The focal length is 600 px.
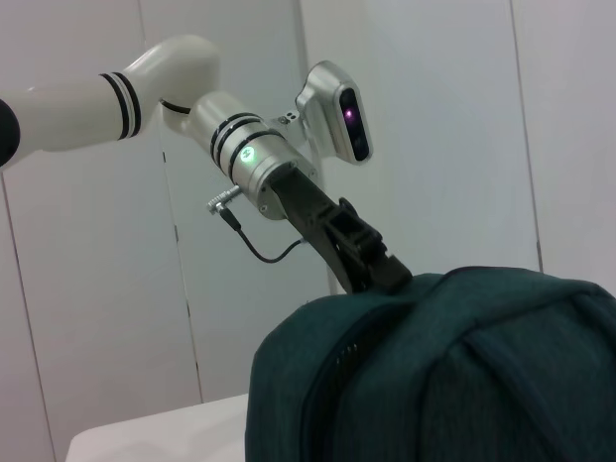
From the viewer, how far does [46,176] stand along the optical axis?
4.632ft

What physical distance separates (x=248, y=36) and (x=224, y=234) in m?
0.474

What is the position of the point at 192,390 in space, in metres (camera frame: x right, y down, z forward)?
(-0.288, 0.399, 1.509)

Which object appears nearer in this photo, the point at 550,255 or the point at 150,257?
the point at 550,255

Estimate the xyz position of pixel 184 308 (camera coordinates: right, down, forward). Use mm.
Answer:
(-306, 193, 1486)

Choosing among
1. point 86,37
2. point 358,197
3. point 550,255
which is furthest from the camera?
point 86,37

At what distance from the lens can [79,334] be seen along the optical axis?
1464mm

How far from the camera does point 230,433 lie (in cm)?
62.9

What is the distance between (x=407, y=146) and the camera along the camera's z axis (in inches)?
37.11

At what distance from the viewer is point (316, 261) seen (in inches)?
59.10

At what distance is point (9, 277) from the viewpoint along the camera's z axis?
142.7cm

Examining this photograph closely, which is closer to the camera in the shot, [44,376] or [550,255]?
[550,255]

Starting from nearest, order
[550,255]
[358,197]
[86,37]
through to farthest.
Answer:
[550,255] < [358,197] < [86,37]

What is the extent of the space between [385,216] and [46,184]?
0.830 metres

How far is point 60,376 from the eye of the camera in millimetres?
1467

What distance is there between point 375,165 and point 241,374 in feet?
2.364

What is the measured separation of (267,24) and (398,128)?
1.992 feet

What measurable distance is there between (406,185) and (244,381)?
30.71 inches

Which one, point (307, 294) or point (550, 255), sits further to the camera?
point (307, 294)

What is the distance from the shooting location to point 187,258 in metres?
1.475

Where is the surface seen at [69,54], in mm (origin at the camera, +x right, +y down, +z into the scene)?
(-539, -401, 1379)

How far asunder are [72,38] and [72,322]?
0.663 meters

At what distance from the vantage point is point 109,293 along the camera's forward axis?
1463 mm
